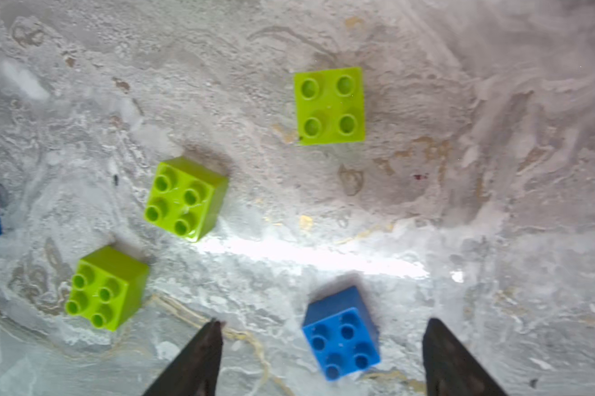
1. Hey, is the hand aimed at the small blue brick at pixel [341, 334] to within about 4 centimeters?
No
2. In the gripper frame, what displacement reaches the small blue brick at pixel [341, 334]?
Right by 1.1 centimeters, down by 5.1 centimeters, forward by 3.9 centimeters
